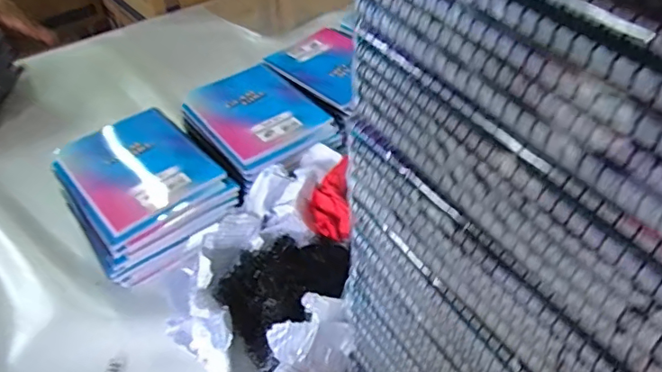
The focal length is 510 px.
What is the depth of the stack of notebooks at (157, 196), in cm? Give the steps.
Edges: (89, 244), (224, 170)
True size: about 20.5 cm
Size in the image = sqrt((224 - 89)^2 + (244 - 170)^2) = 154 px
Distance = focal length * true size / size in the image = 510 * 20.5 / 154 = 67.9 cm
